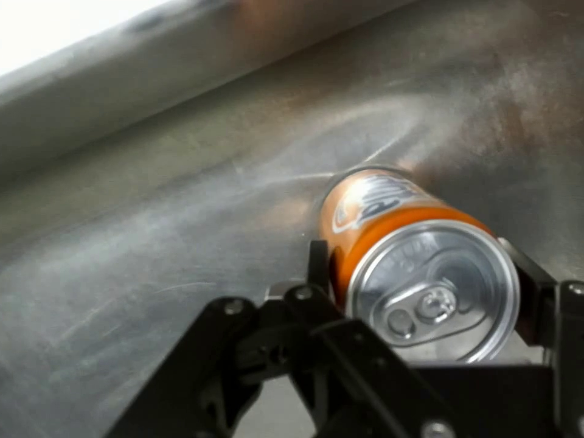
Depth estimate for the orange can at (433, 267), please. -> Approx. 137 millimetres
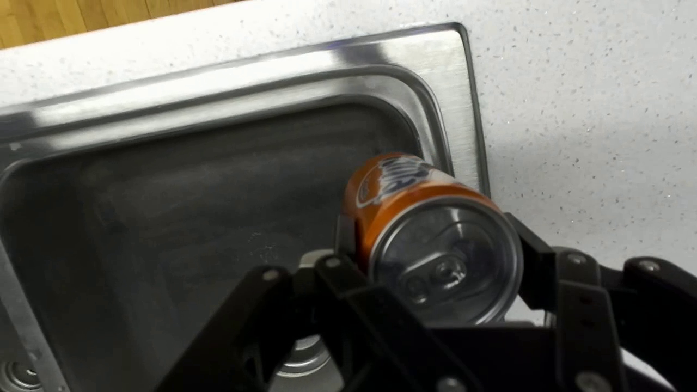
Depth estimate for the can at (375, 191), please. -> Approx. 167 millimetres
